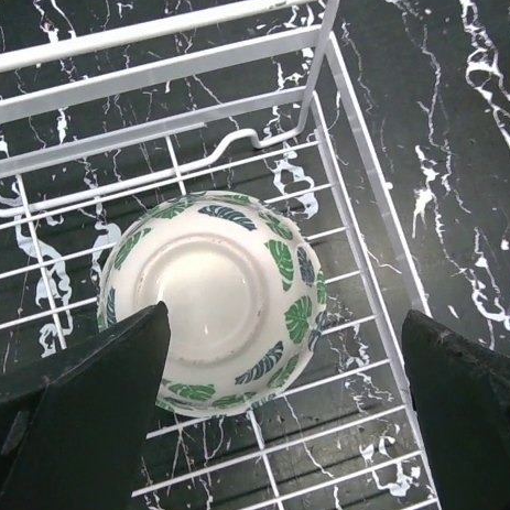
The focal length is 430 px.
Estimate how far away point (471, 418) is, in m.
0.09
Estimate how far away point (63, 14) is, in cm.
28.9
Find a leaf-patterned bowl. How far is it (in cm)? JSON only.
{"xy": [236, 274], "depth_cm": 18.8}
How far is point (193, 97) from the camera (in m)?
0.29
